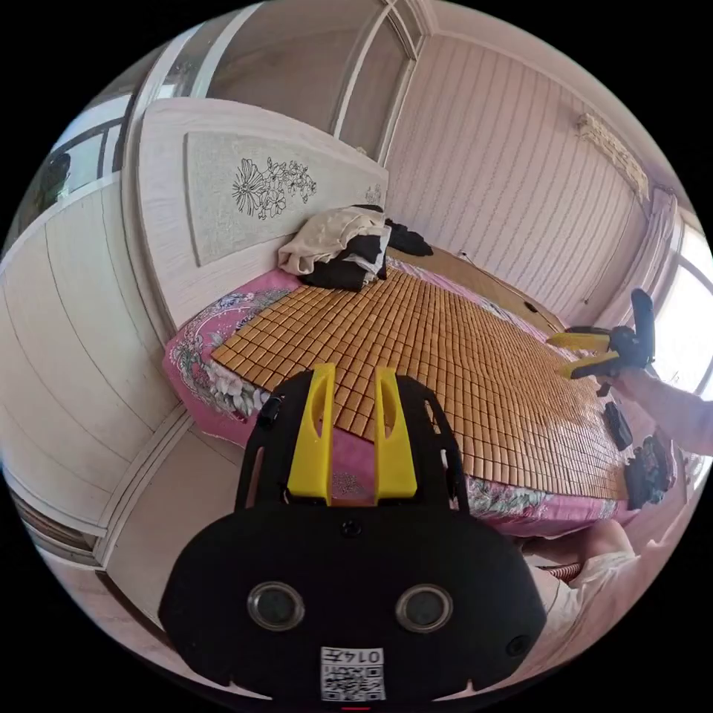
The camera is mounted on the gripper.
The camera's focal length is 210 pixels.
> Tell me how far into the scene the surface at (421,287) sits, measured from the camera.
0.937 meters
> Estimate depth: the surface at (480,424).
0.445 meters
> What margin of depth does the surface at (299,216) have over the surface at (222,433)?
0.218 meters
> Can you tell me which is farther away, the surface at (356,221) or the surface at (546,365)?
the surface at (546,365)
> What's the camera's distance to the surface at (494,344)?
0.740 meters
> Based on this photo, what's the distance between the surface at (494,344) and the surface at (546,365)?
0.387 meters
